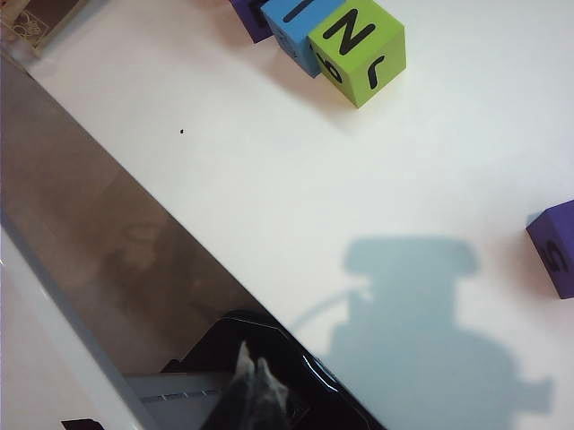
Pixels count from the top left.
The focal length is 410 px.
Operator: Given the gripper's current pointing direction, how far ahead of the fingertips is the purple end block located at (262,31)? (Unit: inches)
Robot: Roughly 13.3 inches.
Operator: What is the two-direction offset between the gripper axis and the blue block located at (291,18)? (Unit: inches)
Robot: 0.1 inches right, 1.8 inches up.
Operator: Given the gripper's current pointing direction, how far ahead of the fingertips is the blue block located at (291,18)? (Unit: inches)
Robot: Roughly 11.1 inches.
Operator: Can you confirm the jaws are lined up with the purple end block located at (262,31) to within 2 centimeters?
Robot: no
